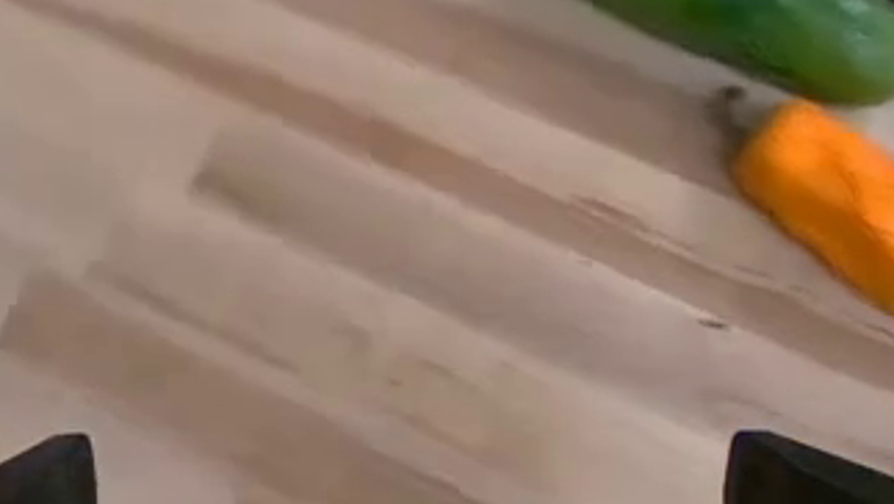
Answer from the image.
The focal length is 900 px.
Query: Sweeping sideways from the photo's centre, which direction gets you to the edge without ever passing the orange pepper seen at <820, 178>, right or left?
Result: Left
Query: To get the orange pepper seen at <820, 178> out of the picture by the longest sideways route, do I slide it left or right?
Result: Left
